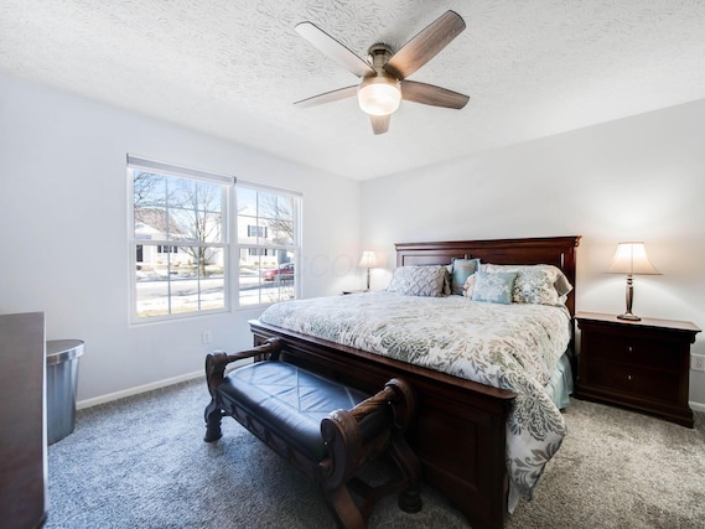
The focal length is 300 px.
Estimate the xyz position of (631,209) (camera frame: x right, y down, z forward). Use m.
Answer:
(2.49, -0.49, 2.53)

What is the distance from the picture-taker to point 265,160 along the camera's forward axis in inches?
141

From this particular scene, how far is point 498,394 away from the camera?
1.18 m

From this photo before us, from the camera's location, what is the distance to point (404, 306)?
245 centimetres

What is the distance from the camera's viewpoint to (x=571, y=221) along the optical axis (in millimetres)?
2836

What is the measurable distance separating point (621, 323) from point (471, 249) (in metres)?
1.54

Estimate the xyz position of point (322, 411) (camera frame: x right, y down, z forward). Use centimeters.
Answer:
(-14, 72, 146)

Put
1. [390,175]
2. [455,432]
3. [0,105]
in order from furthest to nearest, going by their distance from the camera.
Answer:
[390,175], [0,105], [455,432]

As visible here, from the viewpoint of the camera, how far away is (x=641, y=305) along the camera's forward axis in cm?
248

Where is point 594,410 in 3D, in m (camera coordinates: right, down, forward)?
(1.93, 1.16, 2.27)

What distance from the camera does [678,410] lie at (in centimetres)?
204

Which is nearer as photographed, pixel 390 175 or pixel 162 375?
pixel 162 375

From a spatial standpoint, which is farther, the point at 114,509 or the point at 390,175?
the point at 390,175

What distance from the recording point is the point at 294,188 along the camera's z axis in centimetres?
388

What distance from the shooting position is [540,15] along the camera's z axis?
151 cm

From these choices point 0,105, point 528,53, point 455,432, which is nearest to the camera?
point 455,432

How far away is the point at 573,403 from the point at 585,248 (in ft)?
4.67

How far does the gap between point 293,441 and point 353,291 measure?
298 centimetres

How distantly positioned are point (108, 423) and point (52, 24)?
2533 millimetres

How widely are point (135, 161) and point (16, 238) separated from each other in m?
0.99

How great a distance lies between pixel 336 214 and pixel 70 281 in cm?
296

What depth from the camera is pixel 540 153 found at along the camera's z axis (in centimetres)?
301

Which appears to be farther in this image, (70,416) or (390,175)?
(390,175)
